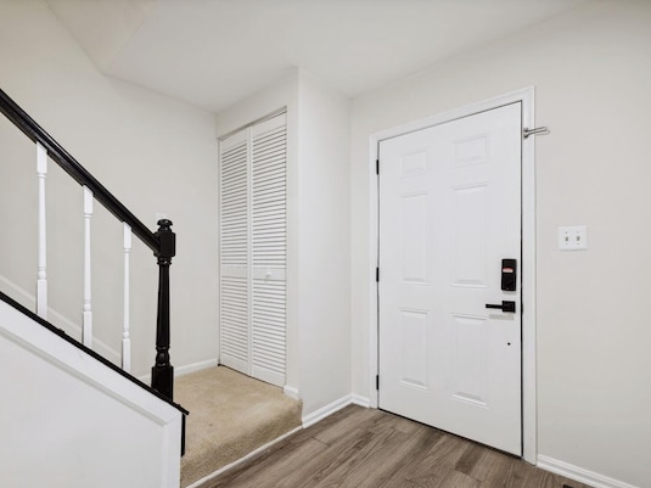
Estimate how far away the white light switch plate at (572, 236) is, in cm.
173.7
